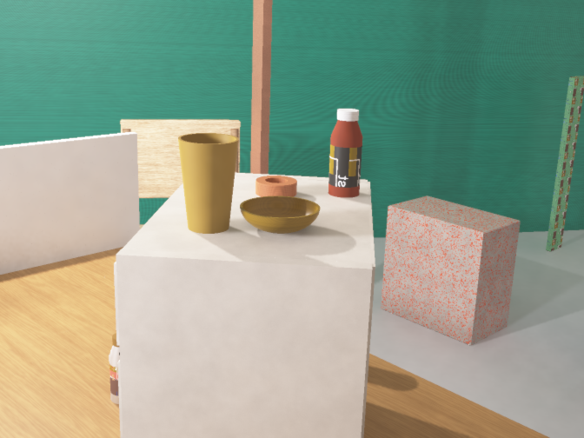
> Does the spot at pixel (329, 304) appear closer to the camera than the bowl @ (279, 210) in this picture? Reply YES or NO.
YES.
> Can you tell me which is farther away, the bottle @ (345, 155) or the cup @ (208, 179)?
bottle
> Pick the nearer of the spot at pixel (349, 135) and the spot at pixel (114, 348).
spot at pixel (349, 135)
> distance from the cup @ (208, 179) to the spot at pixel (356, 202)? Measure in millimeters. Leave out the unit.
259
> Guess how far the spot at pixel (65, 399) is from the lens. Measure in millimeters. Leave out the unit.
1250
